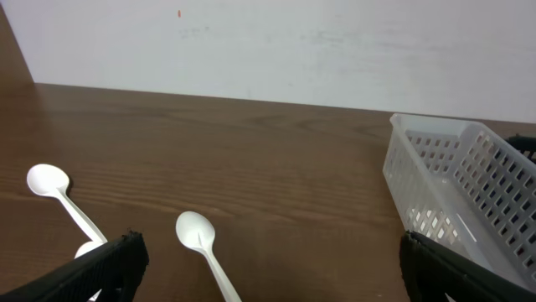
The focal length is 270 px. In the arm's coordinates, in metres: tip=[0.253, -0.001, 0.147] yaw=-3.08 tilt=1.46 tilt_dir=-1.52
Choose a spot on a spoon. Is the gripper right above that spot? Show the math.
Spoon: pixel (196, 233)
Where the gripper would land: below the picture
Error right in the picture ≈ -0.064 m
Error up in the picture ≈ 0.134 m
Picture right, in the arm's axes = (cos(yaw), sin(yaw)) = (cos(-3.08), sin(-3.08)) = (-0.998, -0.062)
Picture up, in the arm's axes = (-sin(yaw), cos(yaw)) = (0.062, -0.998)
Move = error right * picture right + error up * picture up = -0.064 * (-0.998, -0.062) + 0.134 * (0.062, -0.998) = (0.072, -0.130) m
New position = tip + move = (0.253, -0.001) + (0.072, -0.130) = (0.325, -0.131) m
Length of the move = sqrt(0.072^2 + (-0.130)^2) = 0.149 m
Lined up (within 0.02 m)? 0.149 >= 0.02, so no
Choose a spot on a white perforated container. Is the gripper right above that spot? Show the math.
White perforated container: pixel (461, 177)
Where the gripper would land: below the picture
Error right in the picture ≈ 0.285 m
Error up in the picture ≈ 0.242 m
Picture right, in the arm's axes = (cos(yaw), sin(yaw)) = (cos(-3.08), sin(-3.08)) = (-0.998, -0.062)
Picture up, in the arm's axes = (-sin(yaw), cos(yaw)) = (0.062, -0.998)
Move = error right * picture right + error up * picture up = 0.285 * (-0.998, -0.062) + 0.242 * (0.062, -0.998) = (-0.269, -0.259) m
New position = tip + move = (0.253, -0.001) + (-0.269, -0.259) = (-0.016, -0.260) m
Length of the move = sqrt((-0.269)^2 + (-0.259)^2) = 0.373 m
Lined up (within 0.02 m)? 0.373 >= 0.02, so no
